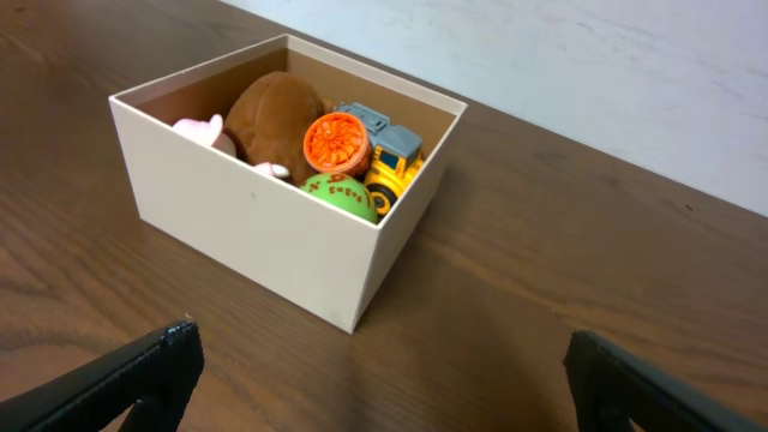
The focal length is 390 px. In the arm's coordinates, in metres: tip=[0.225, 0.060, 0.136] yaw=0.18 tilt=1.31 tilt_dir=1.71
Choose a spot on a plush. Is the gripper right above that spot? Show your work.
Plush: pixel (279, 107)
Spot straight below the gripper: below the image
Error right in the image ≈ -0.073 m
Error up in the image ≈ 0.237 m
Image right, in the arm's axes = (cos(yaw), sin(yaw)) = (cos(0.18), sin(0.18)) = (0.984, 0.179)
Image up, in the arm's axes = (-sin(yaw), cos(yaw)) = (-0.179, 0.984)
Move = error right × image right + error up × image up = -0.073 × (0.984, 0.179) + 0.237 × (-0.179, 0.984) = (-0.114, 0.220) m
New position = tip + move = (0.225, 0.060) + (-0.114, 0.220) = (0.111, 0.280) m
Distance to move = √((-0.114)² + 0.220²) = 0.248 m
Lined up (within 0.02 m)? 0.248 ≥ 0.02, so no
